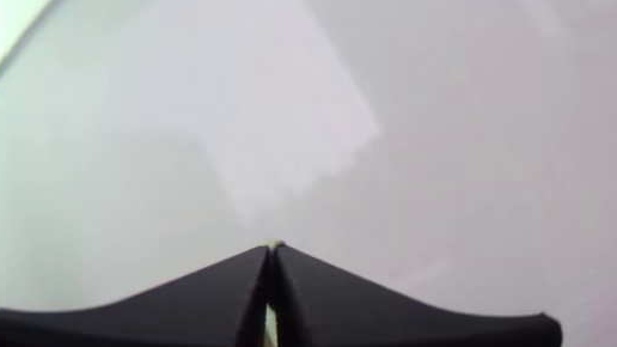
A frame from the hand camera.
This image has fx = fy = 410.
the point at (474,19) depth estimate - 0.503 meters.
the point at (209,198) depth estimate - 0.623 meters.
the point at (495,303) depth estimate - 0.525 meters.
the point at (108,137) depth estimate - 0.665 meters.
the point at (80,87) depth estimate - 0.674 meters.
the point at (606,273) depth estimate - 0.478 meters.
